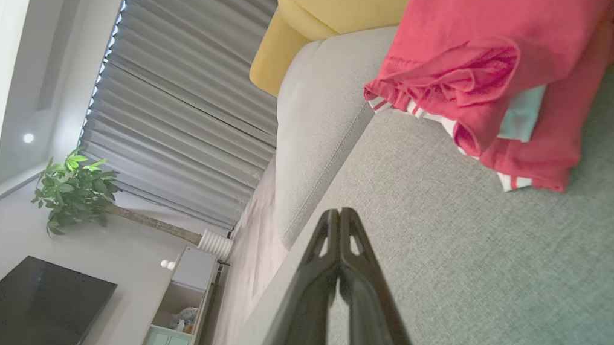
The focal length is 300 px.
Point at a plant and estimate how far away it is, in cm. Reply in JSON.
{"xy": [73, 188], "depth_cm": 272.6}
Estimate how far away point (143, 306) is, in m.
2.574
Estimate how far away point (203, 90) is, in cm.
334.6
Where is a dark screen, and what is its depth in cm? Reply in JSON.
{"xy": [16, 322], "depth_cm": 186.2}
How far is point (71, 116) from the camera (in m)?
3.241
